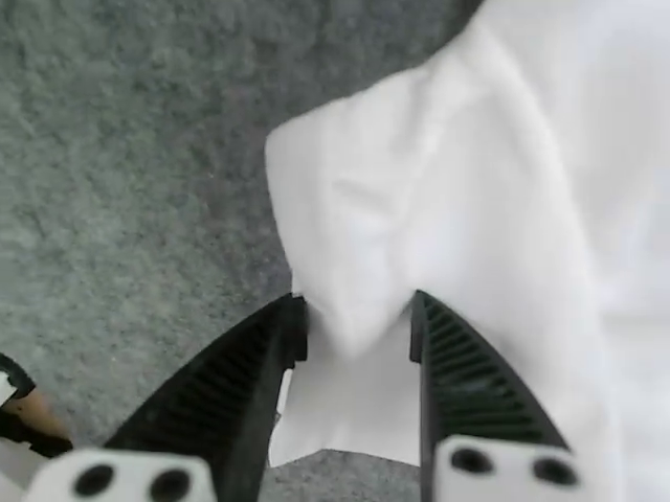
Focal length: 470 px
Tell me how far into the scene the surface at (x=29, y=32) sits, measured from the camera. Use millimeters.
Estimated at 101 millimeters.

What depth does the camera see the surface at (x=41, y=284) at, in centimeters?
Depth: 14.2 centimeters.

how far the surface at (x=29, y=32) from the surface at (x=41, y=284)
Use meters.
About 0.074 meters, straight-line.

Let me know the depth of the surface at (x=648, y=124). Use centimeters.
I'd say 8.8 centimeters.

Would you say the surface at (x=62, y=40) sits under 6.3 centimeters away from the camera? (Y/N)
N

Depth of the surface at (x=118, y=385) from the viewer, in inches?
Close to 6.4 inches.

